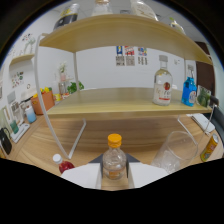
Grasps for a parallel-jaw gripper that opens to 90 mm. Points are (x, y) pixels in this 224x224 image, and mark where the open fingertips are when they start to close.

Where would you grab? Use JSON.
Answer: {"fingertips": [[57, 171], [70, 160]]}

